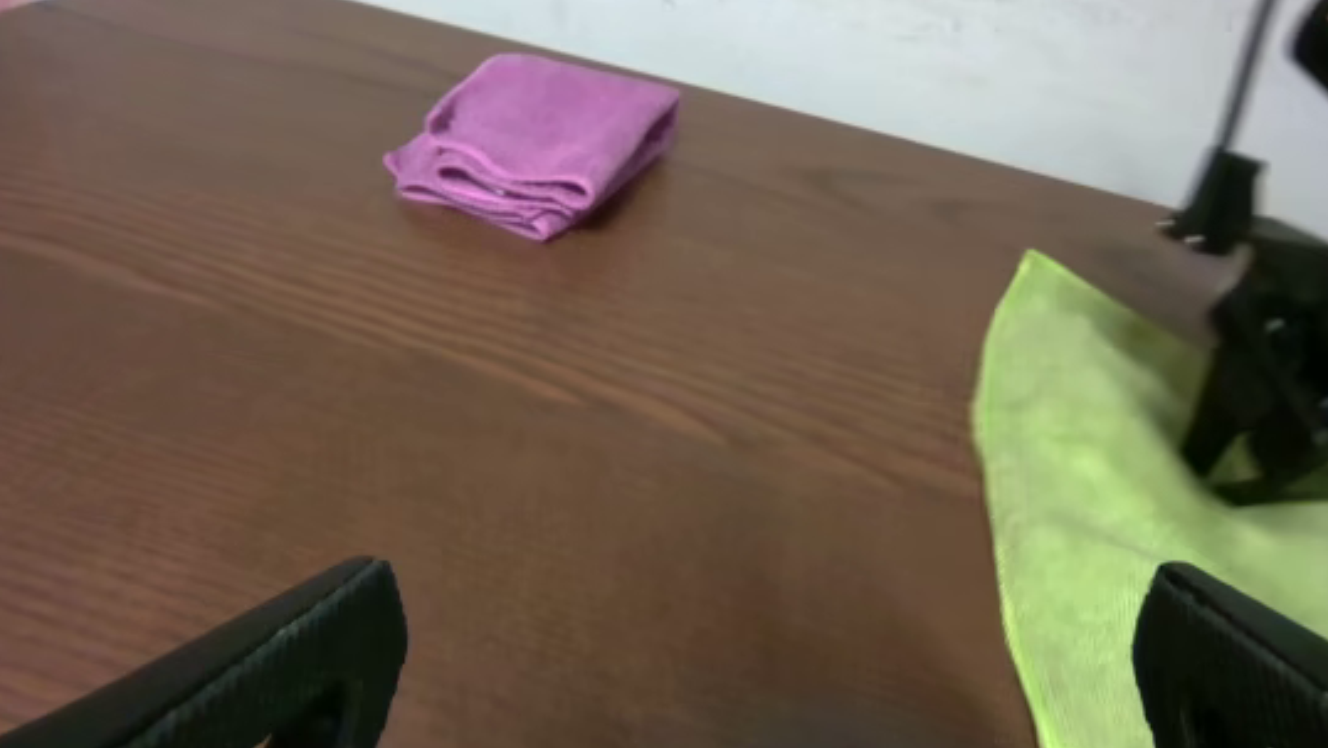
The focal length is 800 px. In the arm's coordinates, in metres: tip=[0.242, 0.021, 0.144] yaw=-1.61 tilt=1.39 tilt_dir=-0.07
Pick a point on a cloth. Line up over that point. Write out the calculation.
Cloth: at (1129, 519)
Where the gripper would land: below the picture
Error right in the picture ≈ 0.178 m
Error up in the picture ≈ 0.156 m
Picture right, in the arm's axes = (cos(yaw), sin(yaw)) = (cos(-1.61), sin(-1.61)) = (-0.039, -0.999)
Picture up, in the arm's axes = (-sin(yaw), cos(yaw)) = (0.999, -0.039)
Move = error right × picture right + error up × picture up = 0.178 × (-0.039, -0.999) + 0.156 × (0.999, -0.039) = (0.149, -0.184) m
Goal = tip + move = (0.242, 0.021) + (0.149, -0.184) = (0.391, -0.163) m
Length of the move = √(0.149² + (-0.184)²) = 0.237 m
Lined up already (within 0.02 m)? 0.237 ≥ 0.02, so no
